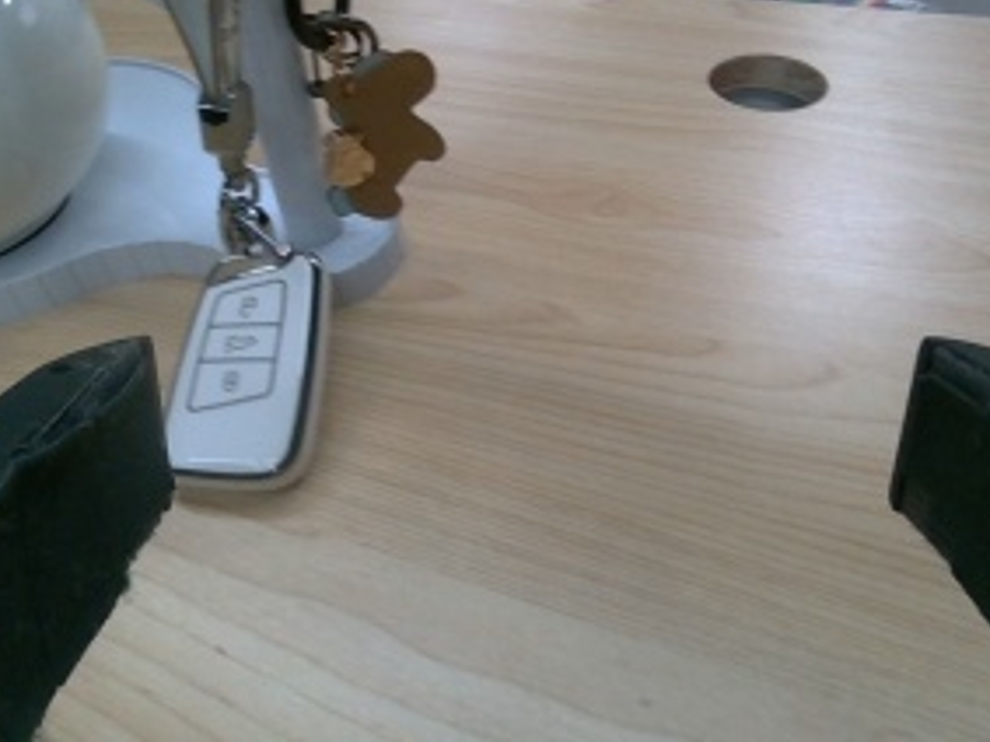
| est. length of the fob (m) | 0.064 |
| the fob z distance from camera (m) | 0.201 |
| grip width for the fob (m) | 0.039 |
